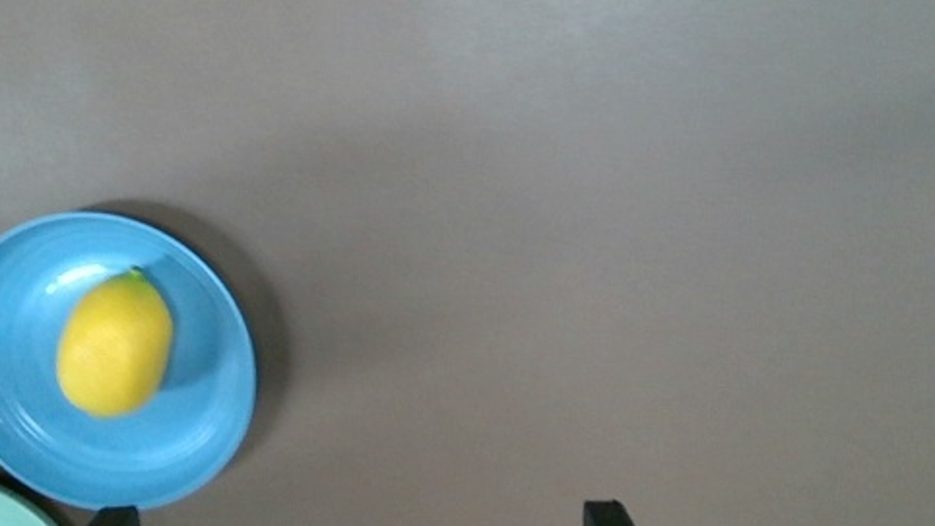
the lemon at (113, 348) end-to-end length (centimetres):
8.7
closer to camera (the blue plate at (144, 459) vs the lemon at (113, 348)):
lemon
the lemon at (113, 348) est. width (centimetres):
5.9
